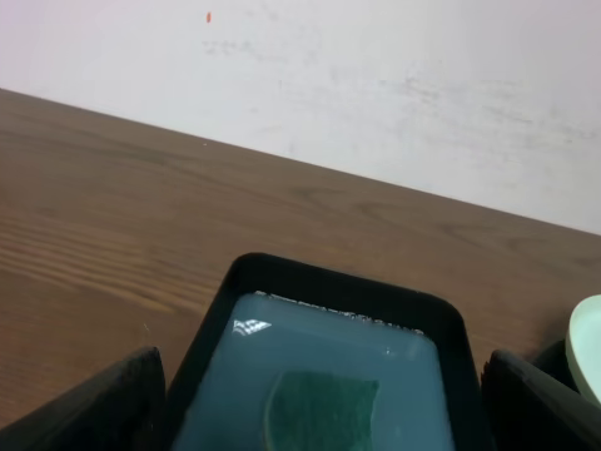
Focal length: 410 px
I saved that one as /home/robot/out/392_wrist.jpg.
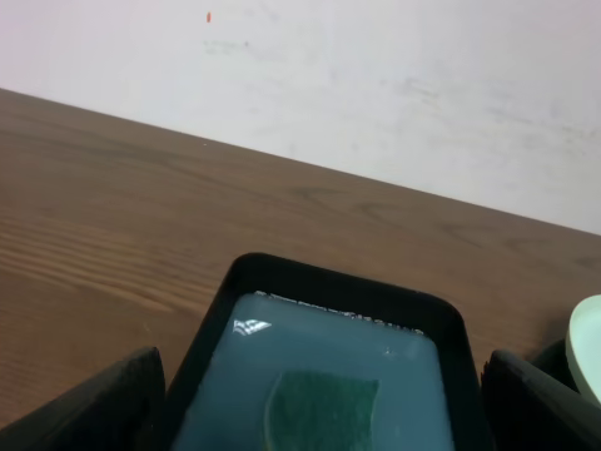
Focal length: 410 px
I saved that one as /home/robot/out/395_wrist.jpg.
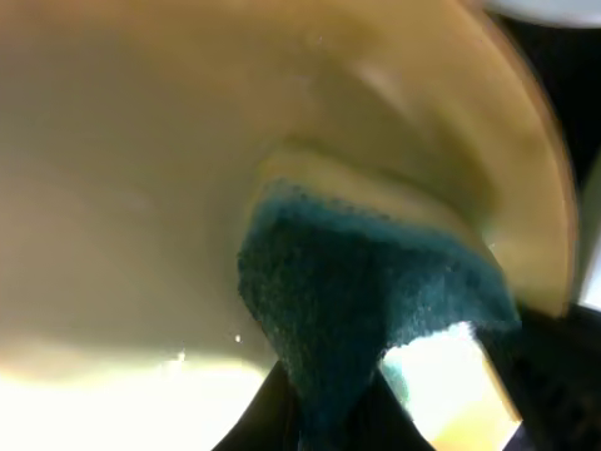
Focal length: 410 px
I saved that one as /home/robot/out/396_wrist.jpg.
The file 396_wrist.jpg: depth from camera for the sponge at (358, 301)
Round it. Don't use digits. Seven centimetres.
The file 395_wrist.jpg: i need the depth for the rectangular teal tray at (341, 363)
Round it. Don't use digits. Thirty centimetres.
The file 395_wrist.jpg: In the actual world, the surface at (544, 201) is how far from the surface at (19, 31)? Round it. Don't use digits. Seventy-seven centimetres.
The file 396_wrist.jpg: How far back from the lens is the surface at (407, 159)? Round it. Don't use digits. Eight centimetres.
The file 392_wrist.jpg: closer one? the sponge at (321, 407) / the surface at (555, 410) The surface at (555, 410).
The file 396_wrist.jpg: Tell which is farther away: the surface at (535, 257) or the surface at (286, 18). The surface at (535, 257).
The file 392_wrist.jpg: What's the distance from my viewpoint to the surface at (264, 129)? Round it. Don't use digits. Fifty-eight centimetres.
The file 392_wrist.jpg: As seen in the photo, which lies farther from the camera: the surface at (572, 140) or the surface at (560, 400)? The surface at (572, 140).
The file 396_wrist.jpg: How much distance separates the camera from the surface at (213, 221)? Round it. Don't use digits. Eight centimetres.
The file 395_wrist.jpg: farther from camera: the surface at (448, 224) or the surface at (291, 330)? The surface at (448, 224).
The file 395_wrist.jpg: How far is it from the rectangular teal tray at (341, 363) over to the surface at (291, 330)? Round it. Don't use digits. Five centimetres.
